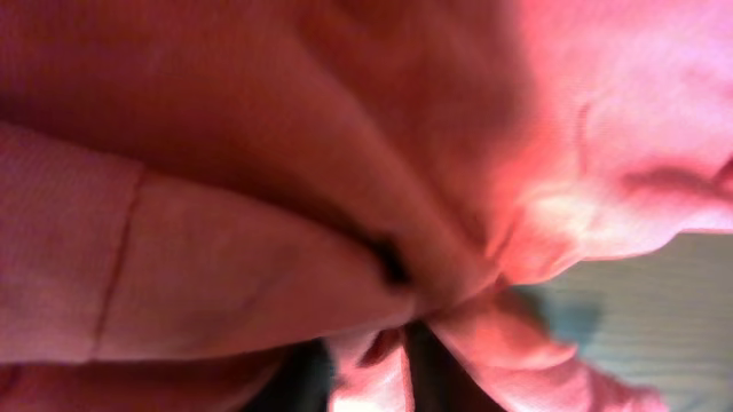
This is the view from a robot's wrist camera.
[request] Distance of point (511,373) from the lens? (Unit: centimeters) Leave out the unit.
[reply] 13.6
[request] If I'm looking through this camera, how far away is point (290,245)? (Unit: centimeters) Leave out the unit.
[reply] 8.2
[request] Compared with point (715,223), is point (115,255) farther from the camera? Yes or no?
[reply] No.
